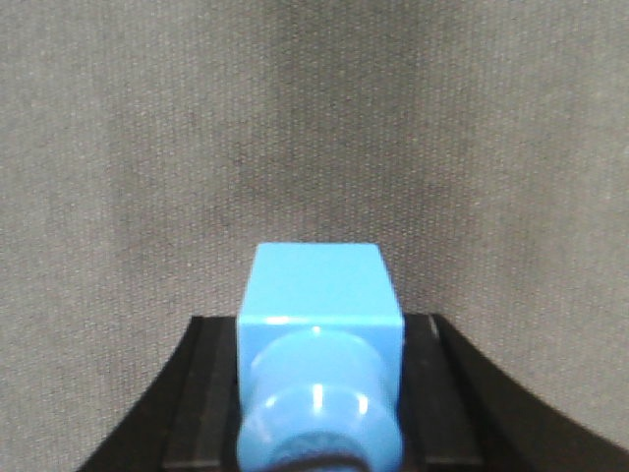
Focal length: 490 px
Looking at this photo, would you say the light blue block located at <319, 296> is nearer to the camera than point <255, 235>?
yep
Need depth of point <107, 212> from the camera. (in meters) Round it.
0.18
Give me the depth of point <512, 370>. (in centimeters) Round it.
19
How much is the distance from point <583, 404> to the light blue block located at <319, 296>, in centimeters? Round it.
15
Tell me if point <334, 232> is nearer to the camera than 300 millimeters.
yep
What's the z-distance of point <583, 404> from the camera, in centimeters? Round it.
19
